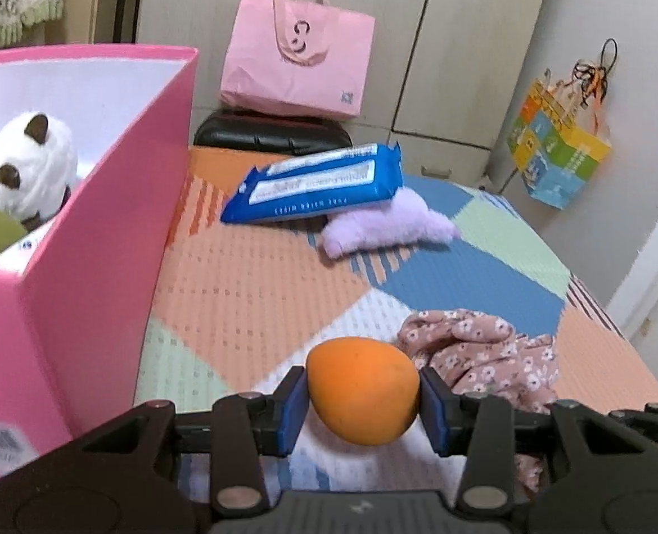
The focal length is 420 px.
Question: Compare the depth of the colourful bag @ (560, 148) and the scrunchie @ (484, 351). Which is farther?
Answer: The colourful bag.

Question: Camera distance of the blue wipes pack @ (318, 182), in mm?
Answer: 289 millimetres.

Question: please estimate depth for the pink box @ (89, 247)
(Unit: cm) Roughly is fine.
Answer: 10 centimetres.

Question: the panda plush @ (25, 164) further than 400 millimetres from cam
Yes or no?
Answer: No.

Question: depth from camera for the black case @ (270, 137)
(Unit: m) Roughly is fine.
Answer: 0.87 metres.

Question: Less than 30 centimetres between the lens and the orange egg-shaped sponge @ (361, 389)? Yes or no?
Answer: Yes.

